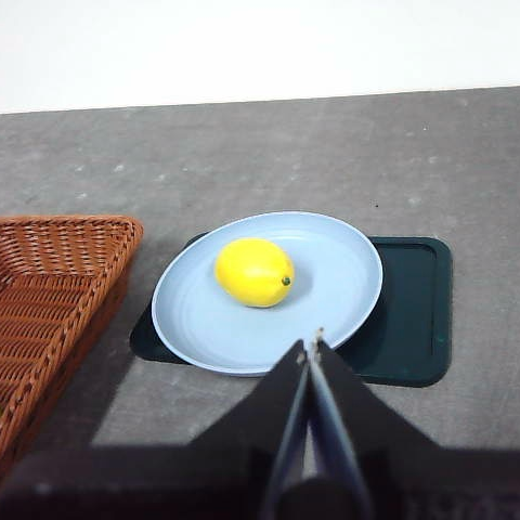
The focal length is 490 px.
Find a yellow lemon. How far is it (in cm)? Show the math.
Location: (254, 272)
Edge pixels: (216, 273), (294, 273)
Size in pixels = 294 - 216 = 78 px
Real size ≈ 6.5 cm
Depth = focal length · real size / size in pixels = 490 · 6.5 / 78 = 40.8 cm
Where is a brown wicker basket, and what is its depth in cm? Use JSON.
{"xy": [28, 283], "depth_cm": 49.0}
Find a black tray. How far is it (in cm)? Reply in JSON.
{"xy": [413, 315], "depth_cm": 39.7}
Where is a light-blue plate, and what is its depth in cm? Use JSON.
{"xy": [322, 315], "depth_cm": 40.4}
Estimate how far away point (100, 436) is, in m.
0.36
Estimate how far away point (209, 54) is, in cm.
74.0
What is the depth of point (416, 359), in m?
0.36
